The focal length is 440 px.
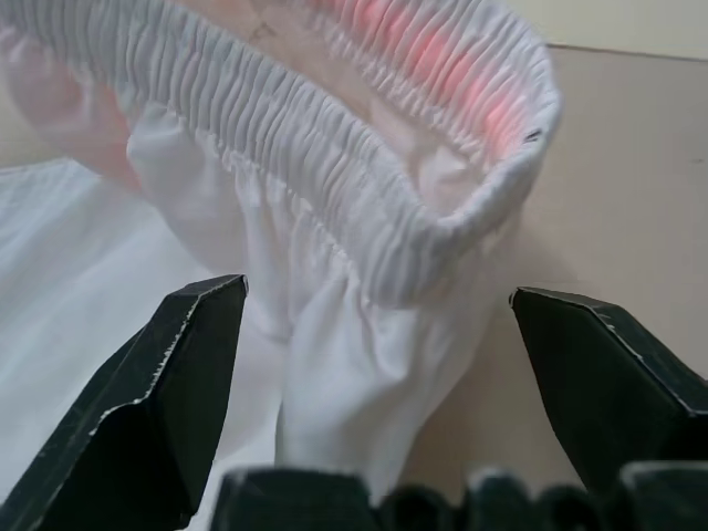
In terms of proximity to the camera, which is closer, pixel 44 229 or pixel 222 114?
pixel 222 114

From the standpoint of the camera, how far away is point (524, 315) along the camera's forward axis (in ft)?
0.30

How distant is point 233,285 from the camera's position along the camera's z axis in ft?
0.29

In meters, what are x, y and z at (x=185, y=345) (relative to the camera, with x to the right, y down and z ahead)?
(-0.024, 0.013, 0.065)

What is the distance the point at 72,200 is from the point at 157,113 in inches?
4.17

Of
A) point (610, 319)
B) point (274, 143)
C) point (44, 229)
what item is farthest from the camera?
point (44, 229)

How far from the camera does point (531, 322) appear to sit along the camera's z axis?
9.1cm

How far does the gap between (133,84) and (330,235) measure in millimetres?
59

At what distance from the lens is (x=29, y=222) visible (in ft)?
0.59

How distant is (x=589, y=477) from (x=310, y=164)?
79 millimetres

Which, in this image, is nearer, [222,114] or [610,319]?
[610,319]

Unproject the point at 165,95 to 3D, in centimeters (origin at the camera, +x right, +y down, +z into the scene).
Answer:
(-4.2, -3.8, 10.2)

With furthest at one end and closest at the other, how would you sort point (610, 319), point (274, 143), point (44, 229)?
point (44, 229), point (274, 143), point (610, 319)

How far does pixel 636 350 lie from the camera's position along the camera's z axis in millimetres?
65

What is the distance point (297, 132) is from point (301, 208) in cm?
1.7

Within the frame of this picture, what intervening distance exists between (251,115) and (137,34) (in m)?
0.03

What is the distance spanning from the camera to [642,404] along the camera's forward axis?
6.3cm

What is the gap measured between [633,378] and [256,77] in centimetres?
9.1

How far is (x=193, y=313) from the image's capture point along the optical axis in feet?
0.23

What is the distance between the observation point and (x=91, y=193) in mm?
184

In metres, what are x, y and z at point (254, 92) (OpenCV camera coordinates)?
(-0.021, -0.037, 0.098)

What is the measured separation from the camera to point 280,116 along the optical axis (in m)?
0.10

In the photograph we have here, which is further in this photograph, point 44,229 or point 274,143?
point 44,229
